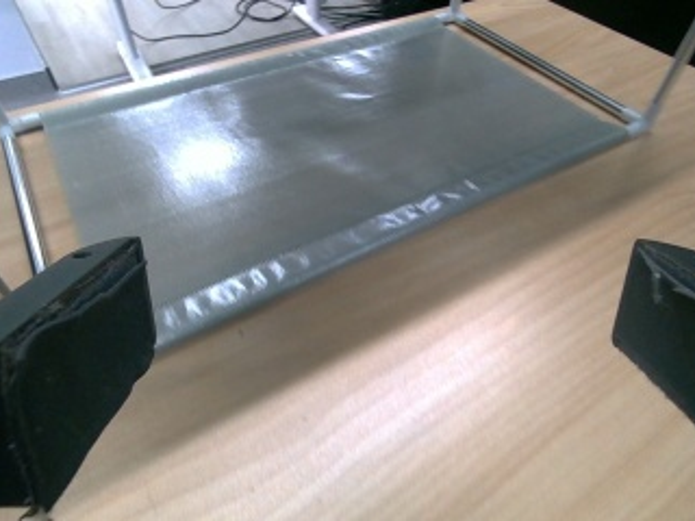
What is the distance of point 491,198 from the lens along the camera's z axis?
34.6 cm

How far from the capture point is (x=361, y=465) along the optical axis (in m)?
0.224

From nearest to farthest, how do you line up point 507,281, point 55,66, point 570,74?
1. point 507,281
2. point 570,74
3. point 55,66

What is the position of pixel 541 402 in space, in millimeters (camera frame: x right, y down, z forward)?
(102, 75, 245)

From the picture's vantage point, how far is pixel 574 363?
261 mm

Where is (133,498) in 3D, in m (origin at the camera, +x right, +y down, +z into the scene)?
(-0.096, 0.107, 0.212)

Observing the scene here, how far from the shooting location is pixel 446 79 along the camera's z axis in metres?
0.453

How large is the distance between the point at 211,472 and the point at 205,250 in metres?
0.138

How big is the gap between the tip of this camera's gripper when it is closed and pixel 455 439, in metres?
0.155

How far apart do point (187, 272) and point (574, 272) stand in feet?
0.809

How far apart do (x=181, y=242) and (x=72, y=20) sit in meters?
2.038

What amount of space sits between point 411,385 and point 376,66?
0.336 m

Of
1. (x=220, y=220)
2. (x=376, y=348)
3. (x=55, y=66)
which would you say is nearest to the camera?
(x=376, y=348)

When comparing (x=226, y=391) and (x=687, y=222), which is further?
(x=687, y=222)

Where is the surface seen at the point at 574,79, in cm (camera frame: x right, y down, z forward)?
(22.2, -17.7, 45.5)

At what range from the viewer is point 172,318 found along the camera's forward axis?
0.270 m

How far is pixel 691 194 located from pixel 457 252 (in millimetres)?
202

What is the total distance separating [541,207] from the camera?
0.342 meters

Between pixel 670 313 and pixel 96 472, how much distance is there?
0.786 ft

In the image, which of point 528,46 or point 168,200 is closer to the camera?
point 168,200

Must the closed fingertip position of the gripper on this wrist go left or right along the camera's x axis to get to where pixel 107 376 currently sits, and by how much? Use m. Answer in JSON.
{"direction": "left", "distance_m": 0.049}

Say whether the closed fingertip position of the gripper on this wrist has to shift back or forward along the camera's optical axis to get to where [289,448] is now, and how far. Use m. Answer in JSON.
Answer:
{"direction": "forward", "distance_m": 0.117}

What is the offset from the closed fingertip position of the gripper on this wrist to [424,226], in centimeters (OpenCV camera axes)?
(4.2, -2.5, 21.3)

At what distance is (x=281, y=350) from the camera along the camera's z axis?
0.262 m

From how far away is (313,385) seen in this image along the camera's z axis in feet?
0.818

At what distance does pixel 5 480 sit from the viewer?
0.059m
